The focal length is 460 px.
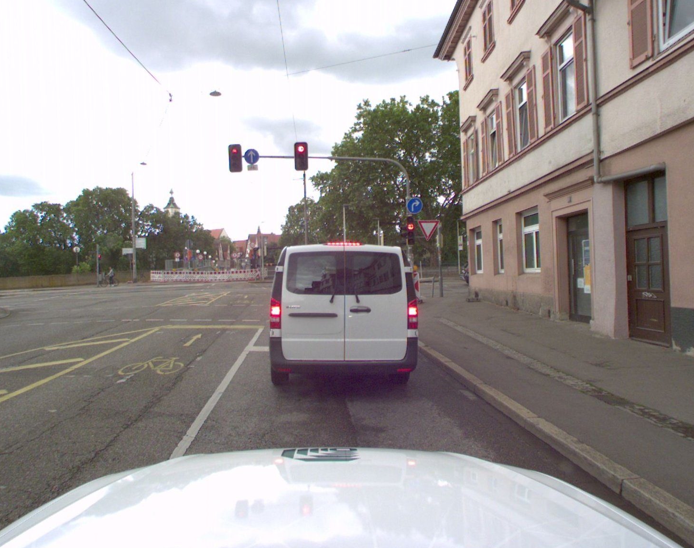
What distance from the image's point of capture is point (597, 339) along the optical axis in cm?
922

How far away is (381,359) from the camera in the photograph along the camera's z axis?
5608 millimetres

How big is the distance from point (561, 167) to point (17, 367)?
459 inches

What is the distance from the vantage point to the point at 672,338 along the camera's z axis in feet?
26.8

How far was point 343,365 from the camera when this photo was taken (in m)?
5.48

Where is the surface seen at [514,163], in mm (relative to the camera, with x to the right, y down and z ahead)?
(4938, -3264, 14294)

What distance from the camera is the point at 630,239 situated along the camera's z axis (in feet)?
30.7

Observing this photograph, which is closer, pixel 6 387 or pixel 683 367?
pixel 6 387

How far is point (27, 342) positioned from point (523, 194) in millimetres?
13107

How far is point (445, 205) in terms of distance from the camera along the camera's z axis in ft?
163

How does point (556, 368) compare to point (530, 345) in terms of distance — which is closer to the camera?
point (556, 368)

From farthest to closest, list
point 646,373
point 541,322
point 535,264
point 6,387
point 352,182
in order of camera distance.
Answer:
point 352,182, point 535,264, point 541,322, point 646,373, point 6,387

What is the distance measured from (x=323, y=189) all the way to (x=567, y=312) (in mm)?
36221

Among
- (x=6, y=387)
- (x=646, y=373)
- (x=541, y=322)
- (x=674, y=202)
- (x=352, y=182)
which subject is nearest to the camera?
(x=6, y=387)

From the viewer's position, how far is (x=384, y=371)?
5.61 m

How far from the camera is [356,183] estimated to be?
135 feet

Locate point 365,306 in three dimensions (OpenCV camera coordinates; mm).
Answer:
(202, 387, 5614)

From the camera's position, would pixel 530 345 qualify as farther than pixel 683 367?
Yes

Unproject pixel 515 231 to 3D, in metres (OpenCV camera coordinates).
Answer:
(5.02, -1.29, 14.43)

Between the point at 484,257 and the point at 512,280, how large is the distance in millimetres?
2803

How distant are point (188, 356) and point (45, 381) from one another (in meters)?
2.31

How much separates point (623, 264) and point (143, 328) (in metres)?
10.8

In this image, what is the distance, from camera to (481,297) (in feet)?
59.2
